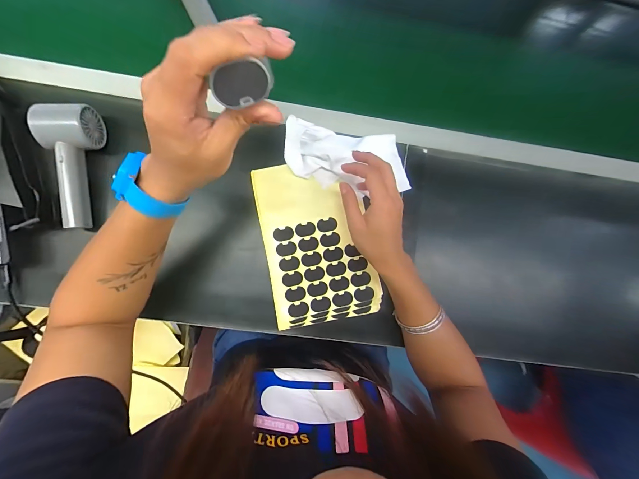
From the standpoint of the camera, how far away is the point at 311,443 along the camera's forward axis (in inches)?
9.51

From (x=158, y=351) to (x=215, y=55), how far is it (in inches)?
29.39

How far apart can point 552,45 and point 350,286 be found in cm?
109.6

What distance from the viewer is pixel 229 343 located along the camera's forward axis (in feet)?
1.746

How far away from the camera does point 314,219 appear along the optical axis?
40.5 cm

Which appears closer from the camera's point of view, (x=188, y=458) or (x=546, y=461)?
(x=188, y=458)

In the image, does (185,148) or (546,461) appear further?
(546,461)

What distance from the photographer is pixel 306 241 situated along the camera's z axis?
0.403 meters

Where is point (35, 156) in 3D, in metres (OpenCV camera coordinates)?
(-0.383, -0.112, 0.377)

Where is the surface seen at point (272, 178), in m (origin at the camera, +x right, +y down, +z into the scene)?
(-0.067, -0.088, 0.402)

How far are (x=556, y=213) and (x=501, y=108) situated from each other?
0.452 meters

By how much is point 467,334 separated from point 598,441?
362mm

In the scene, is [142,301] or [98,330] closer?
[98,330]

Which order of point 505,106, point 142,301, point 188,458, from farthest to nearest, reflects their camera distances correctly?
point 505,106, point 142,301, point 188,458

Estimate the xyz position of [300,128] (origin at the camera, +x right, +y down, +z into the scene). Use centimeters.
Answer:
(-2.6, -15.8, 39.4)

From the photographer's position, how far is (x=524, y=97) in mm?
898

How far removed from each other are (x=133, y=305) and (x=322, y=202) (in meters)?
0.262

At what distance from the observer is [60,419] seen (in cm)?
20.7

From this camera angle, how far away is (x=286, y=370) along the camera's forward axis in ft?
1.020

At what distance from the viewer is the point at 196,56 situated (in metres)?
0.136

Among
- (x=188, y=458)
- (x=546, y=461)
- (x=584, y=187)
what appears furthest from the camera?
(x=546, y=461)

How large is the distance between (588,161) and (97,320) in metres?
1.057

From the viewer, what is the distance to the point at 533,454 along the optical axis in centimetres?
71.3
